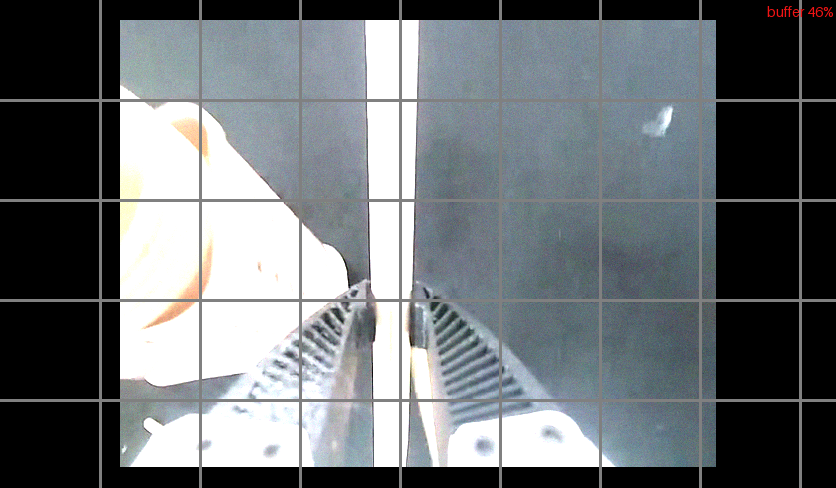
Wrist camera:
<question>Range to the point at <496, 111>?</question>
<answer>Around 308 millimeters</answer>
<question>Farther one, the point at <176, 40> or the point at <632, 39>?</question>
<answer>The point at <176, 40></answer>
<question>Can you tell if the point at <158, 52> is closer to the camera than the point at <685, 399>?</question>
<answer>No</answer>
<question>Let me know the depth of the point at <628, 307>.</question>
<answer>Around 256 millimeters</answer>
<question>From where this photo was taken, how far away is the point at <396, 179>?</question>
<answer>Around 111 millimeters</answer>
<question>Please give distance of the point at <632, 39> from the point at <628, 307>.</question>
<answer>Around 196 millimeters</answer>
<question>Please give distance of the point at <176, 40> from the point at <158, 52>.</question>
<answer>Around 19 millimeters</answer>
